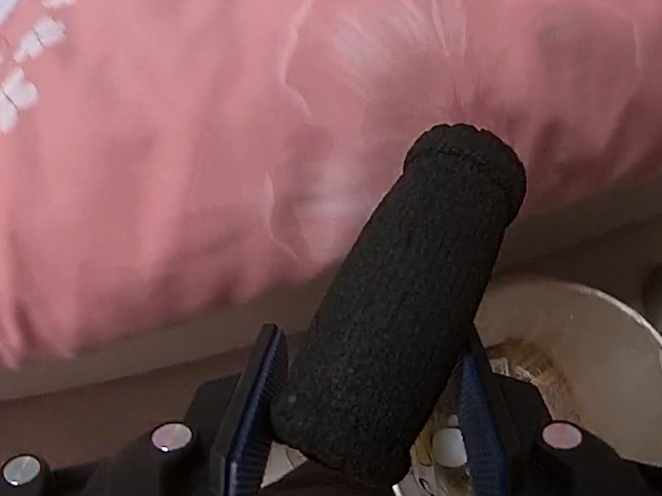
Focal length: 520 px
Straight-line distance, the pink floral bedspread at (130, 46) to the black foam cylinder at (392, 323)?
16.8cm
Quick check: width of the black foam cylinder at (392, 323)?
3.0cm
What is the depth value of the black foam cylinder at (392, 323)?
9.7cm
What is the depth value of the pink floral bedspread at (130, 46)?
19.2cm
